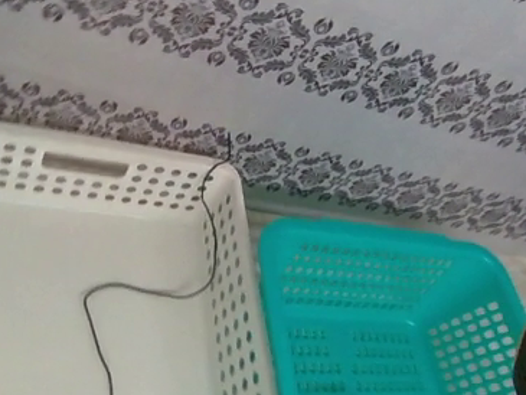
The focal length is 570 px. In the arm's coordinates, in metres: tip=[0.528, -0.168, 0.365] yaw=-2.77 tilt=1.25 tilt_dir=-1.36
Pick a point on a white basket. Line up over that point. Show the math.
White basket: pixel (238, 332)
Spot straight below the gripper: below the image
Offset right in the image ≈ 0.148 m
Offset up in the image ≈ 0.147 m
Image right, in the arm's axes = (cos(yaw), sin(yaw)) = (cos(-2.77), sin(-2.77)) = (-0.932, -0.363)
Image up, in the arm's axes = (-sin(yaw), cos(yaw)) = (0.363, -0.932)
Move = offset right * image right + offset up * image up = 0.148 * (-0.932, -0.363) + 0.147 * (0.363, -0.932) = (-0.085, -0.191) m
Goal = tip + move = (0.528, -0.168) + (-0.085, -0.191) = (0.443, -0.359) m
Distance to move = sqrt((-0.085)^2 + (-0.191)^2) = 0.209 m
Lined up before moving (within 0.02 m)? 0.209 >= 0.02, so no
